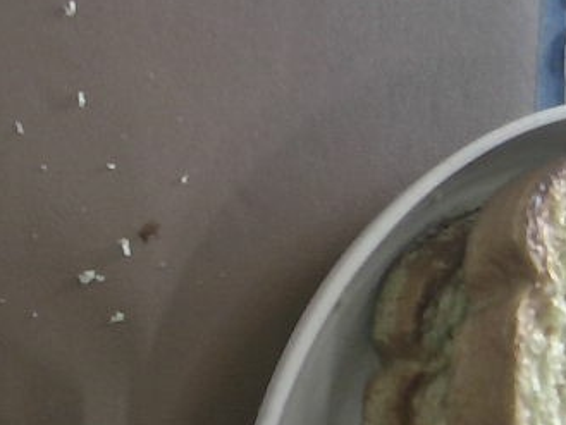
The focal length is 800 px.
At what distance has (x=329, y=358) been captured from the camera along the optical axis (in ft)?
0.591

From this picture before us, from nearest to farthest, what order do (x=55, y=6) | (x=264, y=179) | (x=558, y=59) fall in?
1. (x=55, y=6)
2. (x=264, y=179)
3. (x=558, y=59)

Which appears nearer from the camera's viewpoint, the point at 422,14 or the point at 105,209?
the point at 105,209

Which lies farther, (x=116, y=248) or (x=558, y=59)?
(x=558, y=59)

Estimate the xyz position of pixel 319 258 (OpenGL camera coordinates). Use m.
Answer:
(0.008, -0.011, -0.193)

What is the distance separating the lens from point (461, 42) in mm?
206

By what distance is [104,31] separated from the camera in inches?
6.55

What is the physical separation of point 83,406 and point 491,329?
8.6 cm

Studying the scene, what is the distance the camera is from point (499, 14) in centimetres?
21.0

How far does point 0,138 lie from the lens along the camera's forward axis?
15.9 cm

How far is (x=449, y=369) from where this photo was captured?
0.168m

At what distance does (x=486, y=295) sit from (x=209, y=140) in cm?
6.7

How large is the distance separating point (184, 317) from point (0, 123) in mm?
59

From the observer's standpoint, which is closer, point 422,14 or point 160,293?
point 160,293

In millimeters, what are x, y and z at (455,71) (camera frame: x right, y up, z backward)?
(43, 36, -206)

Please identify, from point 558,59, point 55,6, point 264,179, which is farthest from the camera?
point 558,59

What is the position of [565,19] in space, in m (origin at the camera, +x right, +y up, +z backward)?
(0.076, 0.052, -0.220)

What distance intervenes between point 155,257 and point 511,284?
74mm

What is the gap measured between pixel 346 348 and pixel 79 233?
0.065m

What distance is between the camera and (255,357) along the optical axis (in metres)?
0.189

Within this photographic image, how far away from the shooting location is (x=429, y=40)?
202 millimetres

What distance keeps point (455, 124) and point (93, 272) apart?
0.098 meters

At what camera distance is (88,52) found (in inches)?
6.51
